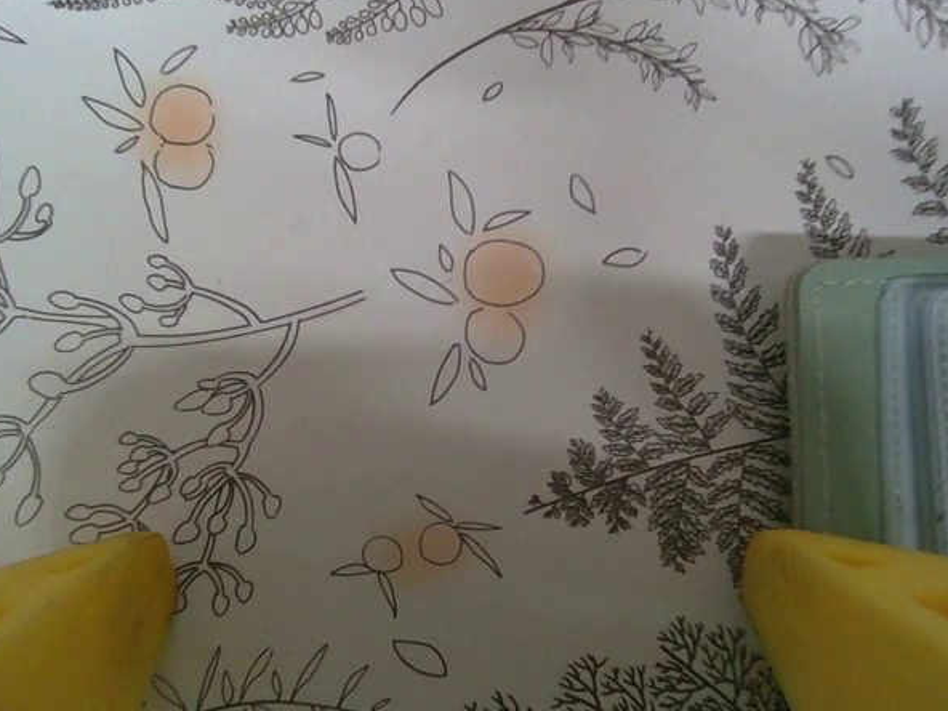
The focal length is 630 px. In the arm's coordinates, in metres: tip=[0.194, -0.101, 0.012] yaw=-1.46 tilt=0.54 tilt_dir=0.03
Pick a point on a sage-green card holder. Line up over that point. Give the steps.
Sage-green card holder: at (878, 343)
Going straight down, the gripper lands at: (480, 550)
Error right in the picture ≈ 0.058 m
Error up in the picture ≈ 0.031 m
Picture right, in the arm's axes = (cos(yaw), sin(yaw)) = (cos(-1.46), sin(-1.46)) = (0.111, -0.994)
Picture up, in the arm's axes = (-sin(yaw), cos(yaw)) = (0.994, 0.111)
Move = error right × picture right + error up × picture up = 0.058 × (0.111, -0.994) + 0.031 × (0.994, 0.111) = (0.037, -0.054) m
Goal = tip + move = (0.194, -0.101) + (0.037, -0.054) = (0.231, -0.155) m
Distance to move = √(0.037² + (-0.054)²) = 0.065 m
Lined up before the move (within 0.02 m)? 0.065 ≥ 0.02, so no
